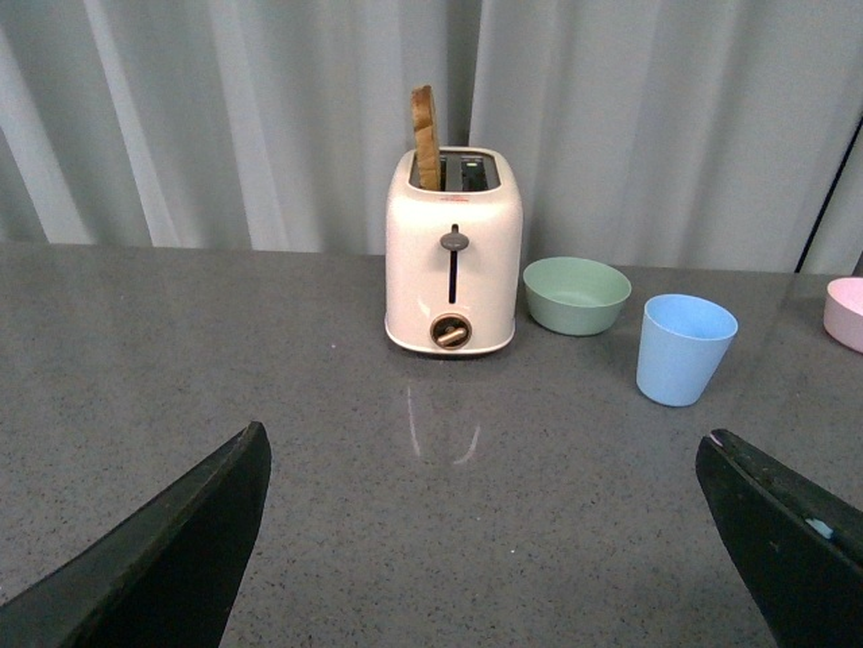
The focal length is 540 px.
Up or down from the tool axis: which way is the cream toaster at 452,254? Down
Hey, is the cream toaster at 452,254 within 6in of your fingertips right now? No
